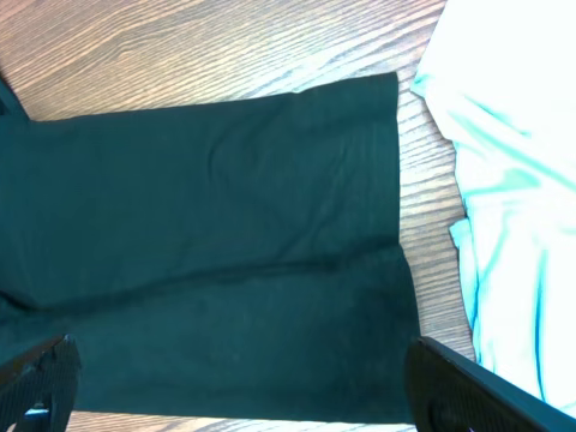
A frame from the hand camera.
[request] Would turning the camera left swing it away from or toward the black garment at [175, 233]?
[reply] Toward.
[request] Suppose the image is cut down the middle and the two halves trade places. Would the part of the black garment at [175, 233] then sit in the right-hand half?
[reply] Yes.
